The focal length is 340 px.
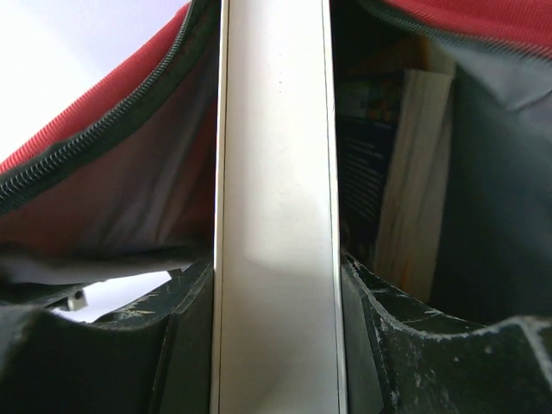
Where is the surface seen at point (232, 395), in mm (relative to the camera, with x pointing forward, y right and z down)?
(103, -15, 56)

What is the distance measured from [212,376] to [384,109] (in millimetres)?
144

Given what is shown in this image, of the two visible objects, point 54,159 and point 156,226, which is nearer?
point 54,159

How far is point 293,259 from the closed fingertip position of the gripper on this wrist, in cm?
4.0

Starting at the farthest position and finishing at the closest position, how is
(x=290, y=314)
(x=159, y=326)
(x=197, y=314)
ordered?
1. (x=290, y=314)
2. (x=197, y=314)
3. (x=159, y=326)

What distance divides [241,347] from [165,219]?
93 mm

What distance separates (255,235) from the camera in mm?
112

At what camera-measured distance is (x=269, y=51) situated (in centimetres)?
12.4

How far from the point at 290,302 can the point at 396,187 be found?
96 mm

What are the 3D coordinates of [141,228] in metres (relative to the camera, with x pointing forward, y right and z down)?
(0.172, -0.072, 0.008)

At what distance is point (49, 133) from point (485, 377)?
133 mm

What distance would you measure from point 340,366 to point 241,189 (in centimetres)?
6.5

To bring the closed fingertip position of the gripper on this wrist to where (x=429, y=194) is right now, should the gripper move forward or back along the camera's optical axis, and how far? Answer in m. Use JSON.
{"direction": "forward", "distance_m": 0.027}

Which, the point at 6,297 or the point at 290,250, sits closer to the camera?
the point at 290,250

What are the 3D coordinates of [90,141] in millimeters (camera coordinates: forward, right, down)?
(113, -65, -24)

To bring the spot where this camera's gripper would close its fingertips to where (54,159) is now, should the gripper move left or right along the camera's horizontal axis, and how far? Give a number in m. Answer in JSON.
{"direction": "left", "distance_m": 0.074}

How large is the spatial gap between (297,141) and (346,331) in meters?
0.064

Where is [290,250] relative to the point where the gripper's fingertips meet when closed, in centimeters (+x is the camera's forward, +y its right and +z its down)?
(-3.9, 0.4, -0.6)

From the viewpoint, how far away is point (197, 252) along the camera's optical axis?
0.617 ft

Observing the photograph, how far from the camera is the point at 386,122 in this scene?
0.172 meters

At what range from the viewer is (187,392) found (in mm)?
80

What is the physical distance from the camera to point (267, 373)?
10.5cm

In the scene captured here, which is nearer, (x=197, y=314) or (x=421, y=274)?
(x=197, y=314)

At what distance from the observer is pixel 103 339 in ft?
0.146

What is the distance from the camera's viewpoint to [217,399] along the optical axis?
0.337 feet

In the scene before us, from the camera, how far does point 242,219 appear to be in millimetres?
113

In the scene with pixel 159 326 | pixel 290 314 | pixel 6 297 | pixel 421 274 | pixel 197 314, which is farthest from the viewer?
pixel 421 274
